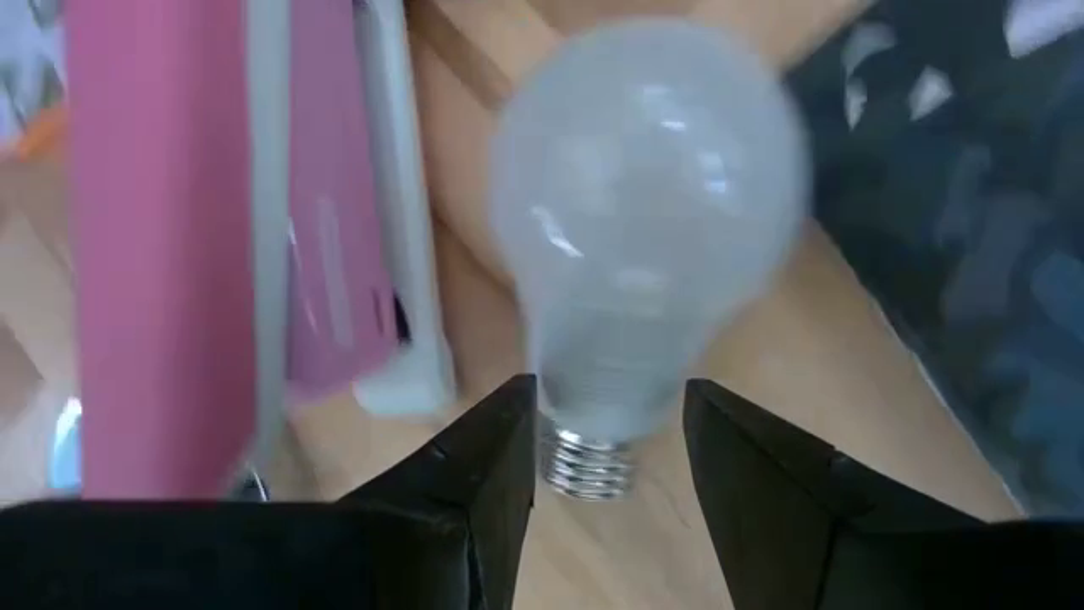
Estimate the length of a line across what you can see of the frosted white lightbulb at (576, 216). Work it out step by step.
True span ≈ 6.6 cm
Edges: (490, 157), (726, 319)
Apparent span = √((726 - 490)² + (319 - 157)²) = 286 px
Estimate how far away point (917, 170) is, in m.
0.103
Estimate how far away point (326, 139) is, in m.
0.112
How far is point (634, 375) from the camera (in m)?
0.125
